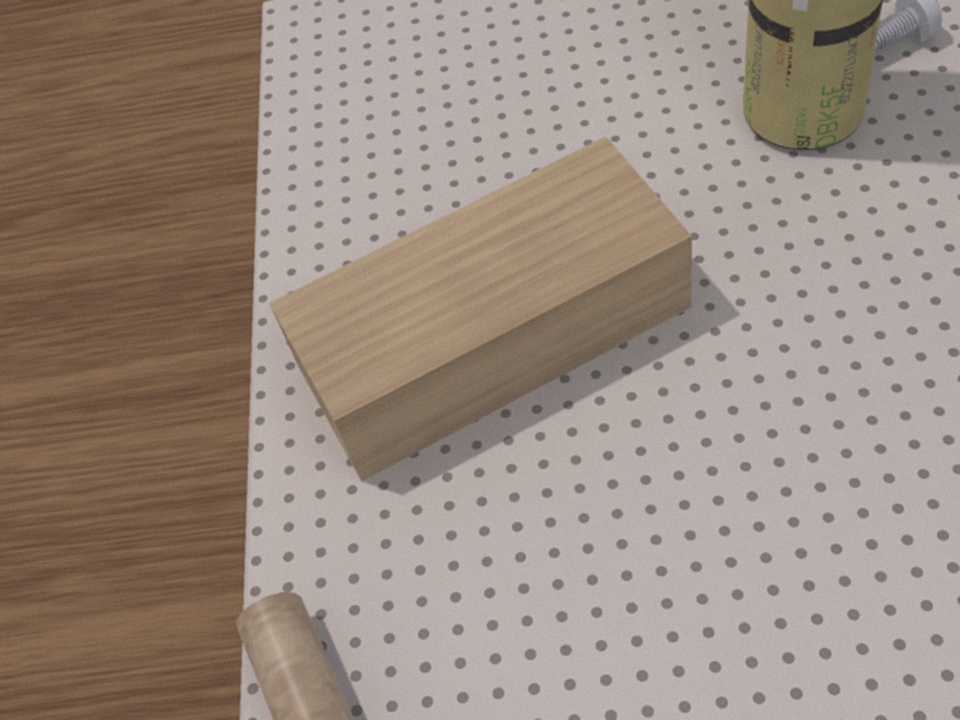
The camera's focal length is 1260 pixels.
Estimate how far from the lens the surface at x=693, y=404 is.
49.2 centimetres

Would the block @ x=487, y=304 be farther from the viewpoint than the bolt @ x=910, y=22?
no

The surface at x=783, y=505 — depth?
46.3 centimetres

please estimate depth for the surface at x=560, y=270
47.8 centimetres

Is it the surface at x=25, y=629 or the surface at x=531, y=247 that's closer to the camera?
the surface at x=531, y=247

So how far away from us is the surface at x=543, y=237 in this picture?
48.8 centimetres

